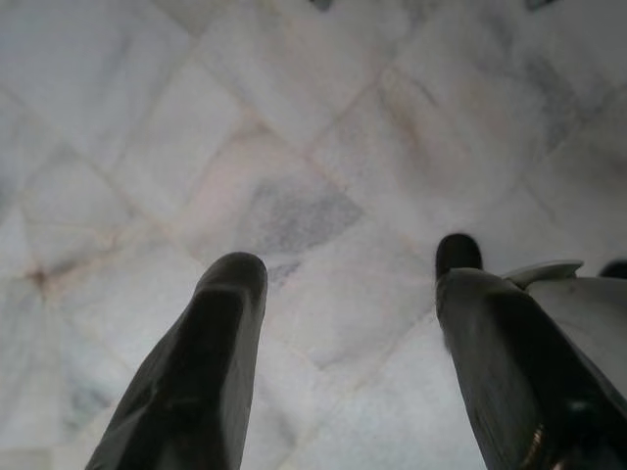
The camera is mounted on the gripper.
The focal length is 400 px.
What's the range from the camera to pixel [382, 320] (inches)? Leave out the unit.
24.8
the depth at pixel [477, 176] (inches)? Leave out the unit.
23.8
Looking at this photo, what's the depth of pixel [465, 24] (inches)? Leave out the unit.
23.5
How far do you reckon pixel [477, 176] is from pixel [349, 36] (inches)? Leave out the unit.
11.6
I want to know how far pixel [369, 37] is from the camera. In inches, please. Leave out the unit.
24.3
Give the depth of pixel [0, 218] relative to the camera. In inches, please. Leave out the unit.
28.4
